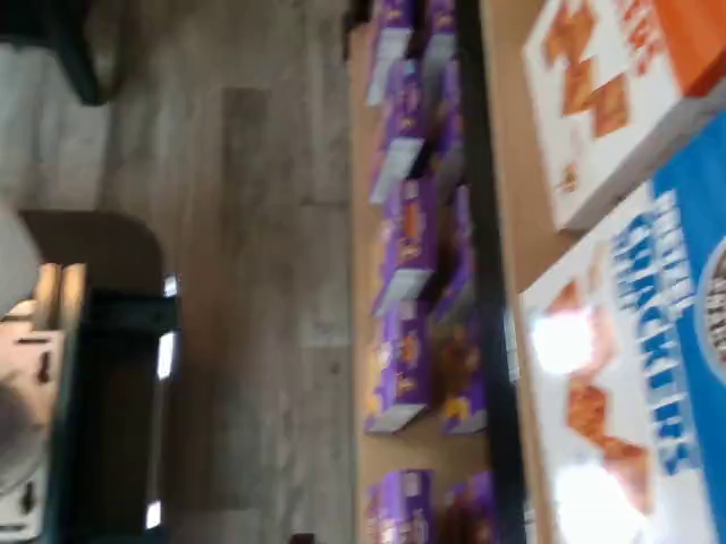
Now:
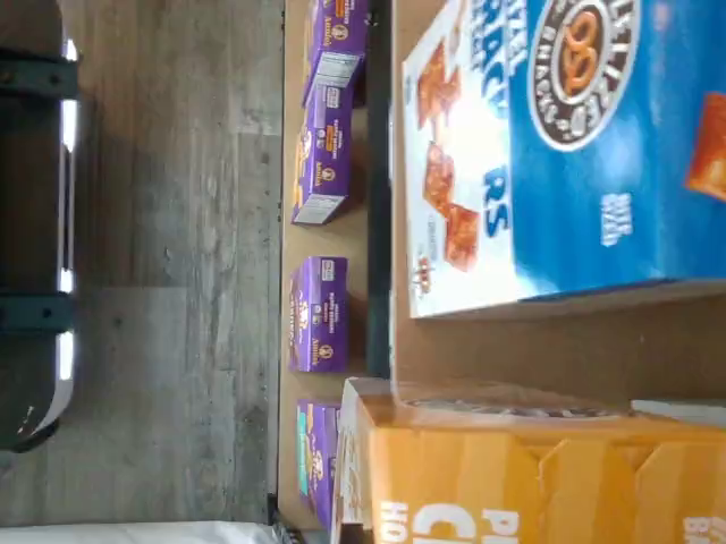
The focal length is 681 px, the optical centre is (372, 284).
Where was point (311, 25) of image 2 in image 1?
[379, 248]
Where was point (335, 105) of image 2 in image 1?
[410, 317]
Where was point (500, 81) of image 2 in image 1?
[662, 322]
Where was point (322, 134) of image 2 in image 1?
[401, 345]
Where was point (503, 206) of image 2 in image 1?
[683, 446]
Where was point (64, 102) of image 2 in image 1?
[162, 336]
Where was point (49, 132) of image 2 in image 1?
[149, 366]
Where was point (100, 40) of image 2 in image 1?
[182, 272]
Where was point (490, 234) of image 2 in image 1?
[668, 472]
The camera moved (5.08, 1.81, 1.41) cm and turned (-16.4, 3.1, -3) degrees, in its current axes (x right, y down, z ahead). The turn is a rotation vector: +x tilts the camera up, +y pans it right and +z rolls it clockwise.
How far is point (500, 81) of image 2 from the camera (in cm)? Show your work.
Same point in image 1: (662, 322)
Lens distortion: small
Without the rotation = (662, 322) rotated by (16.4, -3.1, 3) degrees = (628, 140)
Shift in x = 628 − 500 = 128 px
Pixels from centre = 628 − 372 = 256 px
Depth = (focal length × move right − pixels from centre × move ahead) / shift = (681 × 5.08 − 256 × 1.41) / 128 = (3459.48 − 360.96) / 128 = 3098.52 / 128 = 24.2 cm
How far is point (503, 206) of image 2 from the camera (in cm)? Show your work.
Same point in image 1: (683, 446)
Lens distortion: small
Without the rotation = (683, 446) rotated by (16.4, -3.1, 3) degrees = (628, 261)
Shift in x = 628 − 503 = 125 px
Pixels from centre = 628 − 372 = 256 px
Depth = (focal length × move right − pixels from centre × move ahead) / shift = (681 × 5.08 − 256 × 1.41) / 125 = (3459.48 − 360.96) / 125 = 3098.52 / 125 = 24.8 cm
